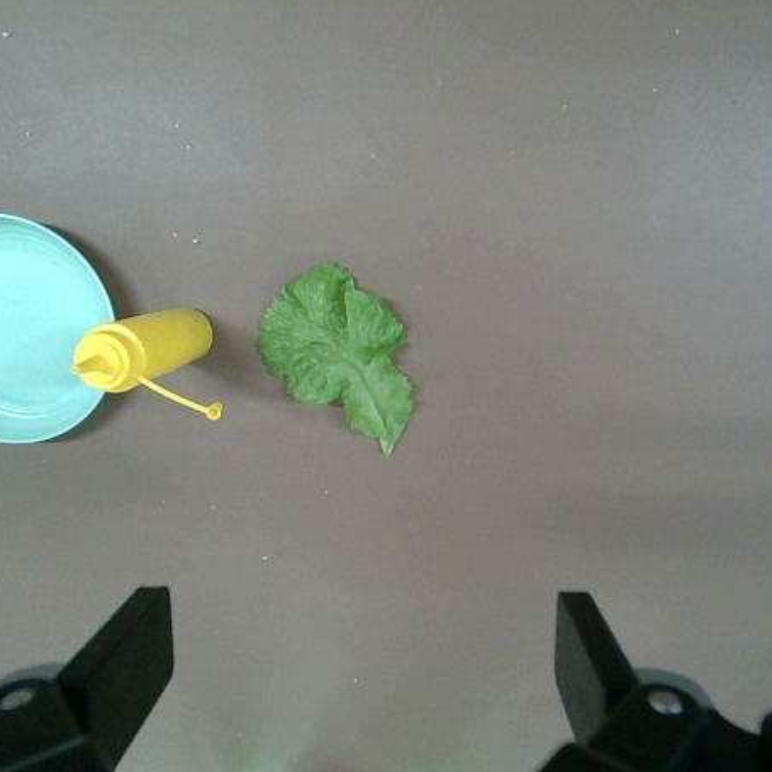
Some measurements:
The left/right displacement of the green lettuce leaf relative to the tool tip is 4.9 cm left.
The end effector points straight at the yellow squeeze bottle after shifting 17.2 cm left and 3.9 cm up.
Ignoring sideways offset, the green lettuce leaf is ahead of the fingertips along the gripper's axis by 40.3 cm.
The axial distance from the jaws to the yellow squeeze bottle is 30.6 cm.
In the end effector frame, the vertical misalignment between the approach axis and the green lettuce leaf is 2.2 cm up.
